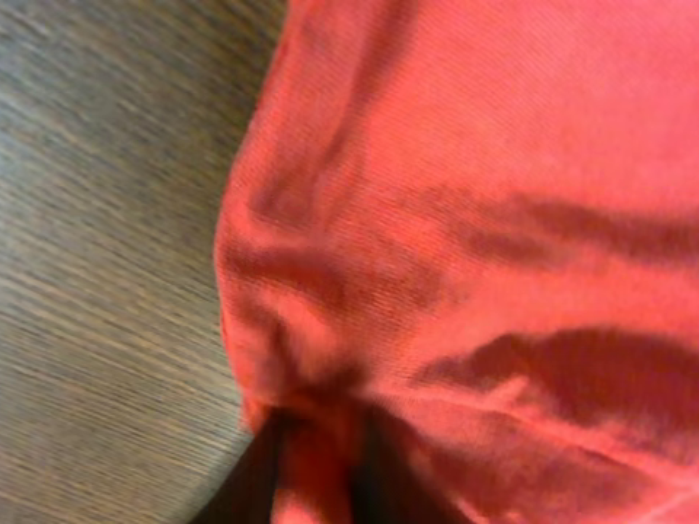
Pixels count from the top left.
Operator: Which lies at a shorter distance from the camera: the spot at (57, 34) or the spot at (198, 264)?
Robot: Of the two, the spot at (57, 34) and the spot at (198, 264), the one nearest the camera is the spot at (57, 34).
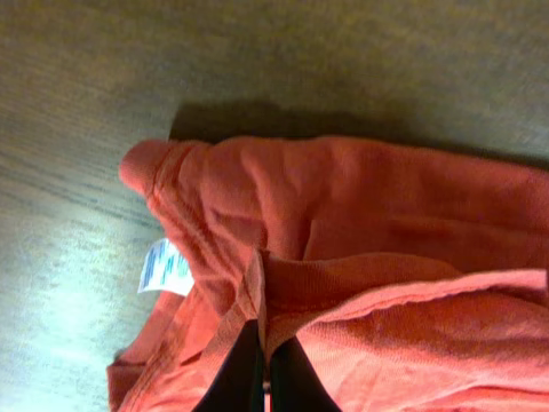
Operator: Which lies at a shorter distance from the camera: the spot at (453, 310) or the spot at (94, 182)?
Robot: Of the two, the spot at (453, 310) and the spot at (94, 182), the one nearest the camera is the spot at (453, 310).
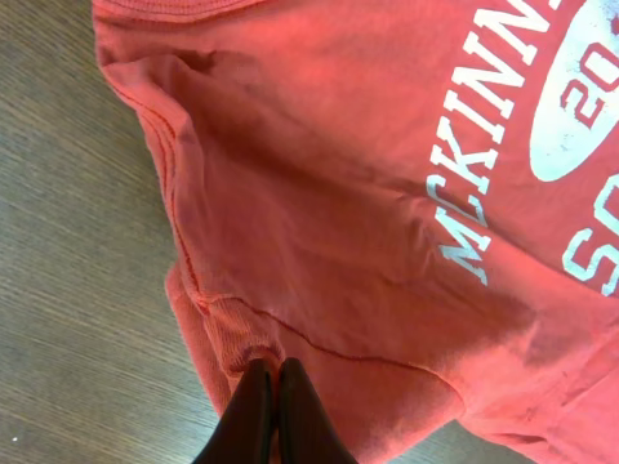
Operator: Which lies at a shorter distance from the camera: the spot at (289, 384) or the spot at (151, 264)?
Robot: Of the two, the spot at (289, 384) and the spot at (151, 264), the one nearest the camera is the spot at (289, 384).
